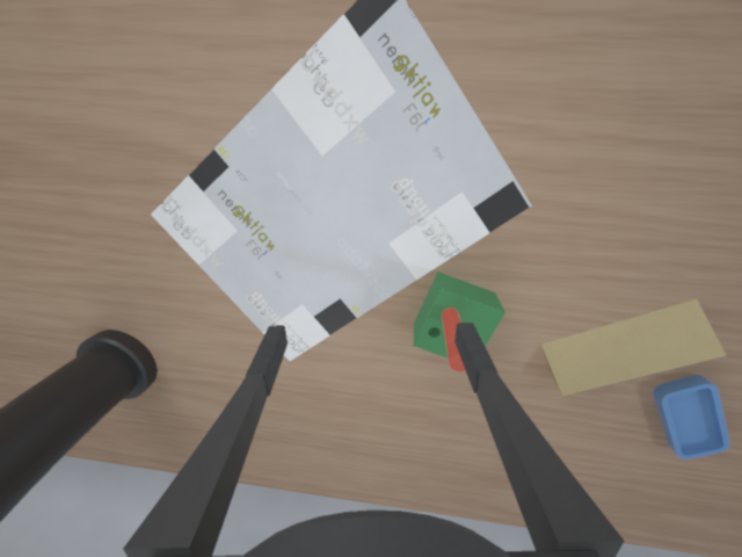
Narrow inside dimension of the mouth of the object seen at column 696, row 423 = 3.7cm
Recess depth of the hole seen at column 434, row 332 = 0.5cm
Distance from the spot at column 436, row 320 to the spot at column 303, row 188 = 17.1cm
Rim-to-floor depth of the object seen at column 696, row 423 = 0.8cm
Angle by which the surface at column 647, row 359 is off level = 29°
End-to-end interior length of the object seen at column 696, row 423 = 8.3cm
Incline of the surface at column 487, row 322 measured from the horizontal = 0°
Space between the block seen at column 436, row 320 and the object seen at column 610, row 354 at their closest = 6.7cm
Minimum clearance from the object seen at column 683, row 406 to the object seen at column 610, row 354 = 3.9cm
